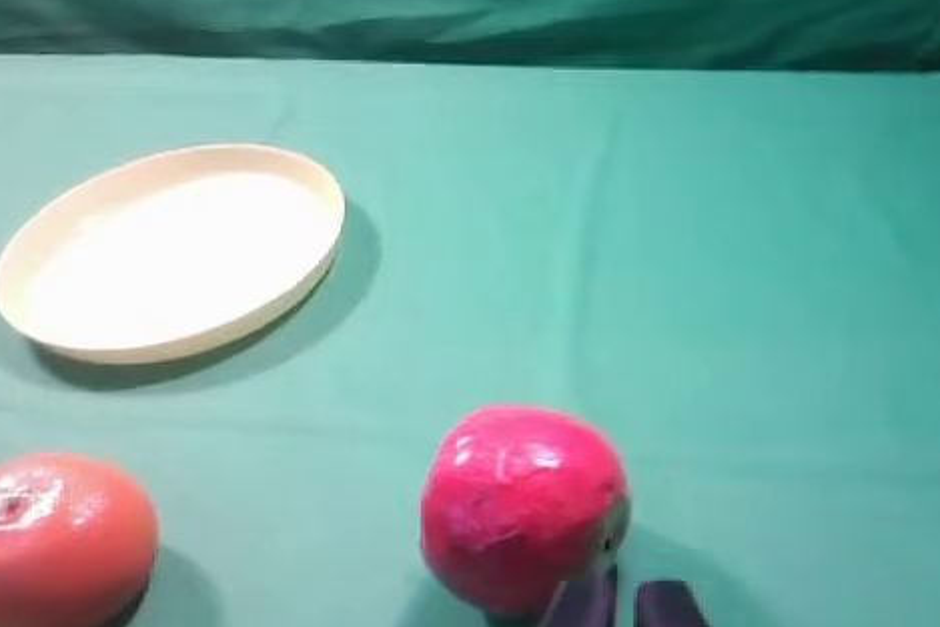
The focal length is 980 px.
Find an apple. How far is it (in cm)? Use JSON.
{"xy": [526, 499], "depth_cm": 34.4}
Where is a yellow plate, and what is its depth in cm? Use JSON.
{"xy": [169, 257], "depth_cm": 57.3}
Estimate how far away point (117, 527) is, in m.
0.390
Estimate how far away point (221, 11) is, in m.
0.768
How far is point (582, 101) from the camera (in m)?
0.676
